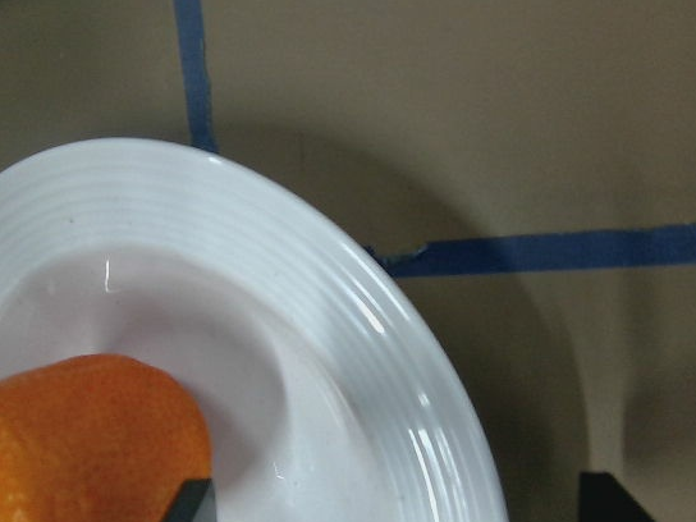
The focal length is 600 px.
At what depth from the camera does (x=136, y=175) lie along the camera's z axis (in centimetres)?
16.7

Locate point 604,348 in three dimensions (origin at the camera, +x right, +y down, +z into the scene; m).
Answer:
(0.067, 0.023, 0.156)

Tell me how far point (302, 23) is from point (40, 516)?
14.8 centimetres

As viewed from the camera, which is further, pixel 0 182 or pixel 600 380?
pixel 0 182

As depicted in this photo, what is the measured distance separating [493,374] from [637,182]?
0.208 ft

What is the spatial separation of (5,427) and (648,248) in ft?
0.55

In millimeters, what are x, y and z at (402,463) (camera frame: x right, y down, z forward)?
(14, 53, 153)

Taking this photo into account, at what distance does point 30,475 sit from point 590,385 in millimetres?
145

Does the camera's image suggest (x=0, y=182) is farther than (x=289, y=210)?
Yes

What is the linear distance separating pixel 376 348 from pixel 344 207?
49 mm

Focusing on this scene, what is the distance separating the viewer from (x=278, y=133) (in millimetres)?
184

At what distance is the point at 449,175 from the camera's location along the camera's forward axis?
6.50 inches

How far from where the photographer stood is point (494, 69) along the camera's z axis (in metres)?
0.16

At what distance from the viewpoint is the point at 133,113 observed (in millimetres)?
203

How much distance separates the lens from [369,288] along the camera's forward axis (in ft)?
0.47

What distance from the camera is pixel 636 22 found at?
14.3 cm

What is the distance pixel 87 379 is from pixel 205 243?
0.05 m

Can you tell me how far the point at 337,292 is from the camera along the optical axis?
0.15 meters

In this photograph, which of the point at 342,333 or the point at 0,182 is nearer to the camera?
the point at 342,333

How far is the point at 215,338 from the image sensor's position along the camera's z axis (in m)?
0.19

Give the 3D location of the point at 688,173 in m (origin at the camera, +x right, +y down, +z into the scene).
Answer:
(0.082, -0.021, 0.143)
